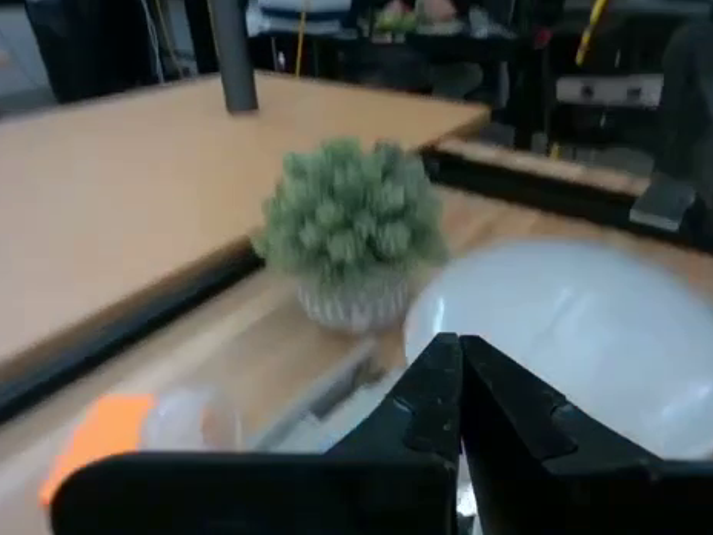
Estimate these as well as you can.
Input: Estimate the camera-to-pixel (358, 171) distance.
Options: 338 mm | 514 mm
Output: 338 mm
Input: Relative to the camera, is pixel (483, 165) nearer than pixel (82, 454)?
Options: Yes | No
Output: No
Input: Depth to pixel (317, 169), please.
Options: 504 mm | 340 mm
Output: 340 mm
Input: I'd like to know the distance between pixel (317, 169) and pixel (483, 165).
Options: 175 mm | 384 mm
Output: 384 mm
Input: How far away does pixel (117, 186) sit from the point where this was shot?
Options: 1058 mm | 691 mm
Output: 691 mm
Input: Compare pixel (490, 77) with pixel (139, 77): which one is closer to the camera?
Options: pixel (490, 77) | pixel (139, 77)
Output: pixel (490, 77)
